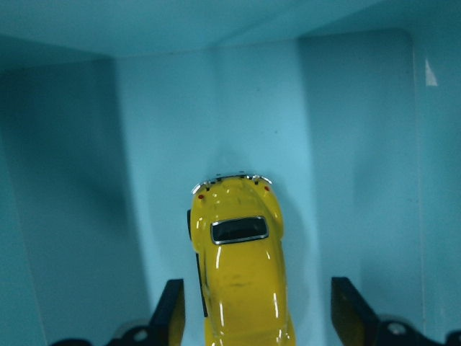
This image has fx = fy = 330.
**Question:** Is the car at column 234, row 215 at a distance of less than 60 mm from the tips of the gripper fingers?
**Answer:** yes

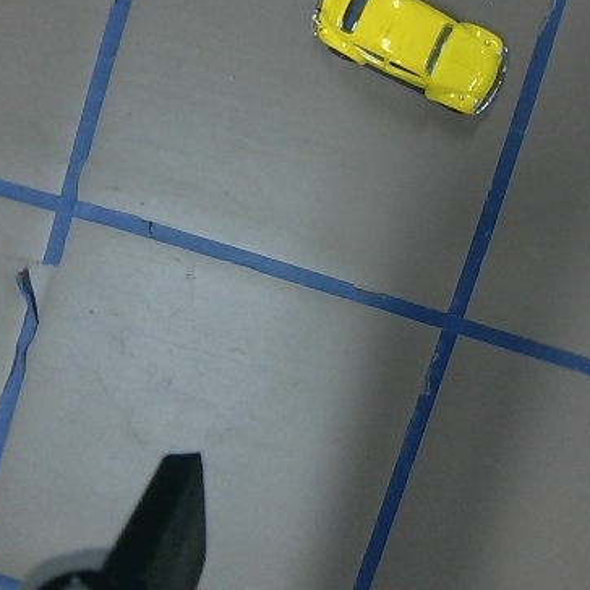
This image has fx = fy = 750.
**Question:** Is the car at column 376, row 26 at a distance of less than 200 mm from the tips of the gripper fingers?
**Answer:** no

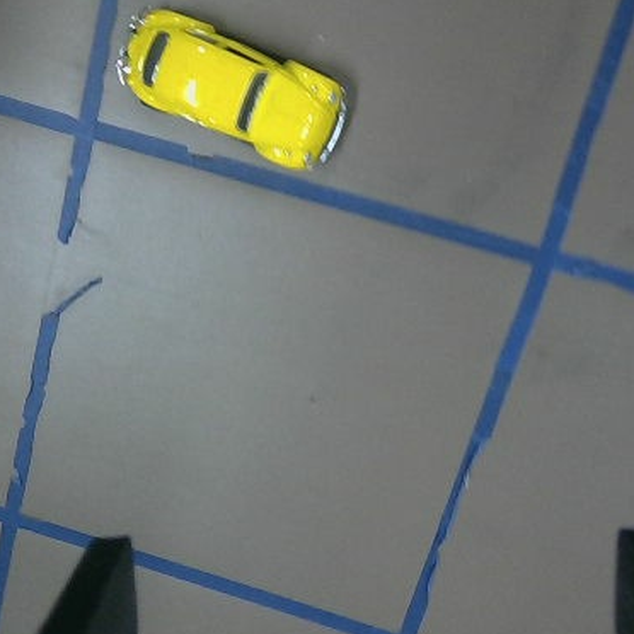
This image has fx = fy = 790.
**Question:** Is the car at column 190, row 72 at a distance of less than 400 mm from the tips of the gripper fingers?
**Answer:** yes

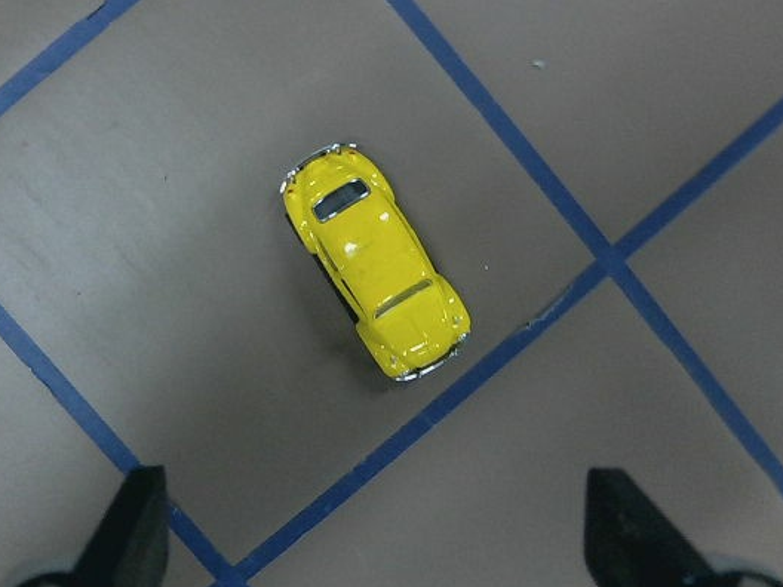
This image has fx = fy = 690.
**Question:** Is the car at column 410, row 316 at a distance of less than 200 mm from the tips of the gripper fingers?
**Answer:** yes

